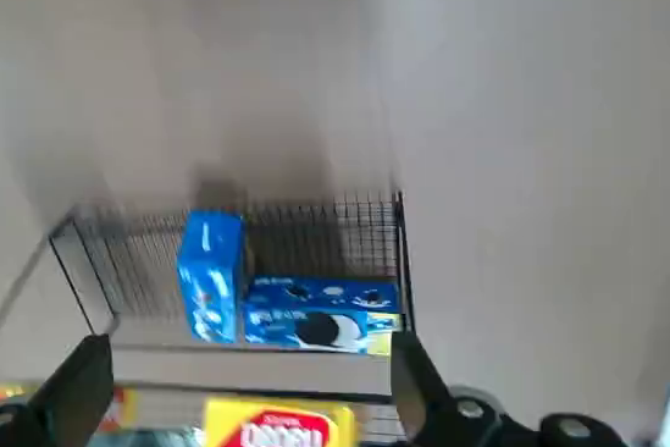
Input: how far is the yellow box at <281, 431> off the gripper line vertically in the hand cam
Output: I'd say 4.8 inches down.
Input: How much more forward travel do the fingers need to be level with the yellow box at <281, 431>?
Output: 4.8 inches more.
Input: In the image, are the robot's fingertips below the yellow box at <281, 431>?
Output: No.
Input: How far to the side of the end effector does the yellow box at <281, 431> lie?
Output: 0.3 inches right, approximately.
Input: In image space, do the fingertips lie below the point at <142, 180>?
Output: Yes.
